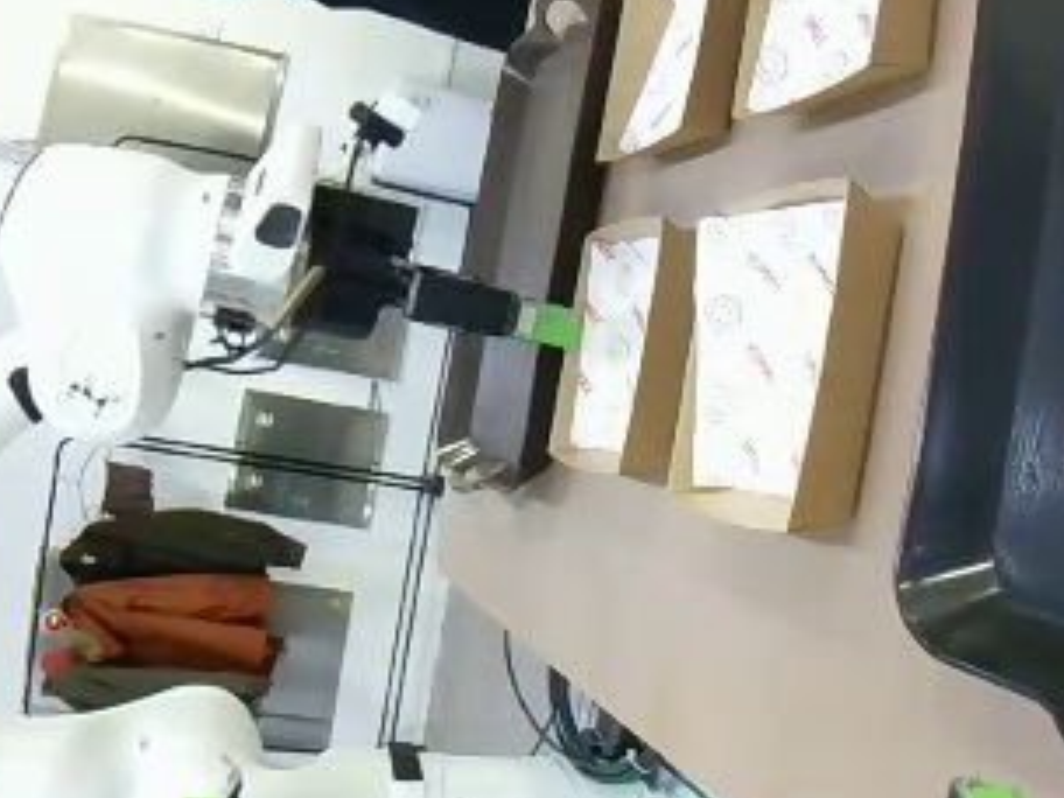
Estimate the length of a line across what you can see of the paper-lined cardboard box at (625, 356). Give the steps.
Physical size ≈ 14.6 cm
Endpoints: (607, 470), (648, 222)
Apparent size = √((648 − 607)² + (470 − 222)²) = 251 px
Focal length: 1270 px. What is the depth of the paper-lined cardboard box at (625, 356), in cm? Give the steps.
Depth = focal length × physical size ÷ apparent size = 1270 × 14.6 ÷ 251 = 73.9 cm
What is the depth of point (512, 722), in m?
3.393
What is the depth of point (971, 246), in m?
0.409
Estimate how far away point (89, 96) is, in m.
3.856
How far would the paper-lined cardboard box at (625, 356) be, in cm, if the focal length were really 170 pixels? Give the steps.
Depth = focal length × physical size ÷ apparent size = 170 × 14.6 ÷ 251 = 9.9 cm
